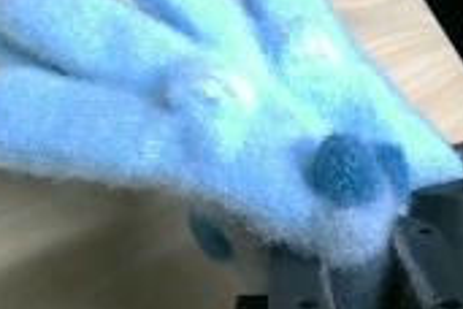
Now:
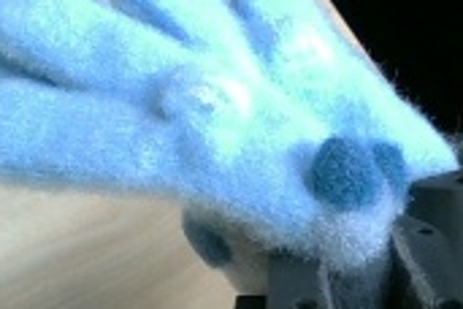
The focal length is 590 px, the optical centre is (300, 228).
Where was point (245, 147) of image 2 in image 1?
moved
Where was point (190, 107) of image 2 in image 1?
moved
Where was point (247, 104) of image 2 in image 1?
moved
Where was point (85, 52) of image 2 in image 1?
moved
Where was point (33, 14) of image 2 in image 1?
moved
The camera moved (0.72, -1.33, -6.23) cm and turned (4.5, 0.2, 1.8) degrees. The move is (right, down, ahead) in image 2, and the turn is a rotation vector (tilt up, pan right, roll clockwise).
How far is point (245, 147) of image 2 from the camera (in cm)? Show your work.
Same point in image 1: it moved, so can't triangulate
Estimated depth ≈ 8.8 cm
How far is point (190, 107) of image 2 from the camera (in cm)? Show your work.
Same point in image 1: it moved, so can't triangulate
Estimated depth ≈ 8.6 cm
